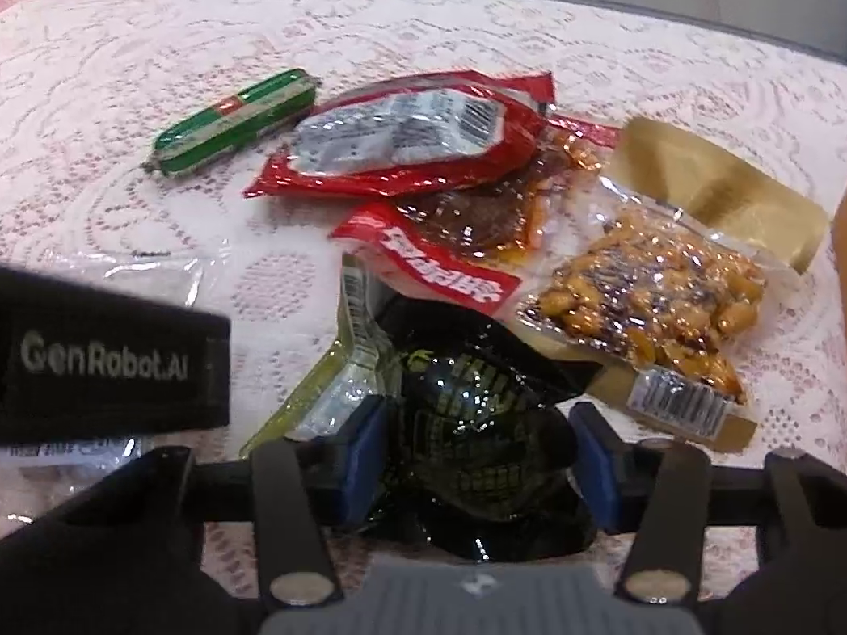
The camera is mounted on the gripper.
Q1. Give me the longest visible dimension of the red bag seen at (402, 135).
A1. 0.104 m

